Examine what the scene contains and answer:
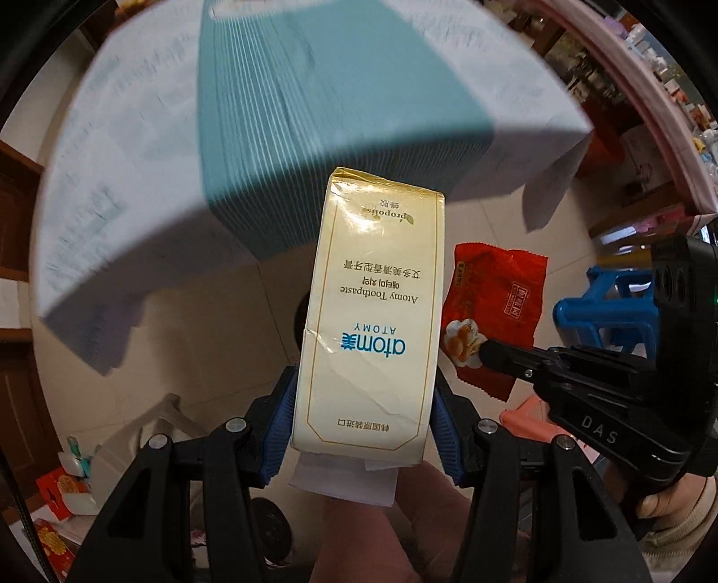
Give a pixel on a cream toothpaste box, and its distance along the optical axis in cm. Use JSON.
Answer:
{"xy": [368, 314], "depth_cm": 9.7}

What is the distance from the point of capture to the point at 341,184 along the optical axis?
0.104 meters

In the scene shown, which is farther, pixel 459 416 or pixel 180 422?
pixel 180 422

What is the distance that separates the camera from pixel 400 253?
0.100 metres

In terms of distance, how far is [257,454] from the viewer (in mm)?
66

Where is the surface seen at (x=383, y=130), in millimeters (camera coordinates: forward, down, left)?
(163, -119, -17)

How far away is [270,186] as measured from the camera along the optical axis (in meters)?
0.164

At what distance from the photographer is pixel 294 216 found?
216 millimetres

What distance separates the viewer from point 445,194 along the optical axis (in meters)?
0.282

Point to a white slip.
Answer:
(343, 482)

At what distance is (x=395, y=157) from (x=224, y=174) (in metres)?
0.121

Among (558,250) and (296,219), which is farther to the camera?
(558,250)

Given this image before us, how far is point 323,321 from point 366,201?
0.049m

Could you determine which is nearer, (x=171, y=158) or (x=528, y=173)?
(x=171, y=158)

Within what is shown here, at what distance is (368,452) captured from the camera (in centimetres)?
9.0

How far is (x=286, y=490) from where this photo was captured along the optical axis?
29.57 inches

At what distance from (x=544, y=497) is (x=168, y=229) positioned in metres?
0.235

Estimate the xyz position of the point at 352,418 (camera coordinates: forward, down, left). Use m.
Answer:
(0.092, 0.040, 0.002)

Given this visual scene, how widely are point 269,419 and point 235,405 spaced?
820mm

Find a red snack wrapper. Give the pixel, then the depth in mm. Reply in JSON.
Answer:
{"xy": [494, 305], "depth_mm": 155}
